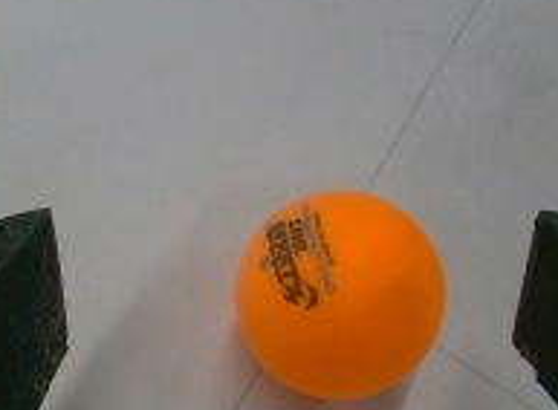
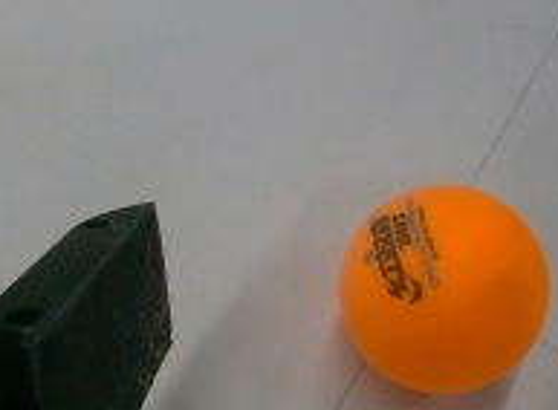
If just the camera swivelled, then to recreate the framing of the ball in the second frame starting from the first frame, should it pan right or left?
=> Left.
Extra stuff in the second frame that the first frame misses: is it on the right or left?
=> Left.
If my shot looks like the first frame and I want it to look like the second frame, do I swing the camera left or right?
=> Left.
